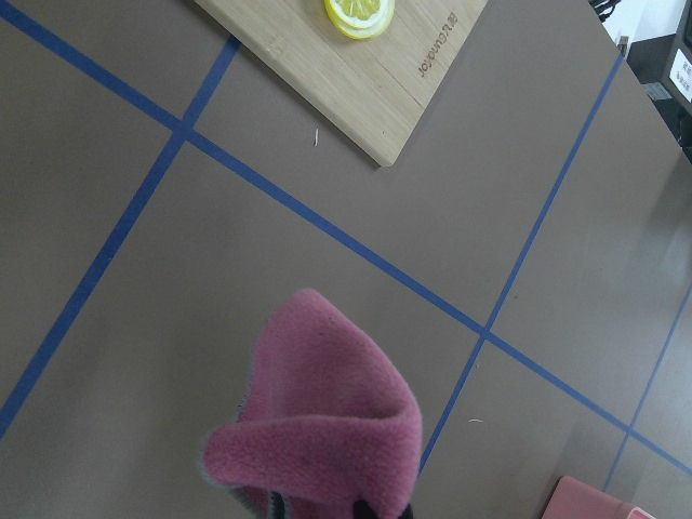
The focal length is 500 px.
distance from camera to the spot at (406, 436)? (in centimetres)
13.3
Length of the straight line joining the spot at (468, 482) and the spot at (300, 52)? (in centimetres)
51.0
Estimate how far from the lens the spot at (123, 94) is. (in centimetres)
34.8
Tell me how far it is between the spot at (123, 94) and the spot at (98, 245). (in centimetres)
10.7
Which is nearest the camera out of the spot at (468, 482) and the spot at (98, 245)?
spot at (98, 245)
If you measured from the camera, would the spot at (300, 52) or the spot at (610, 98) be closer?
spot at (300, 52)
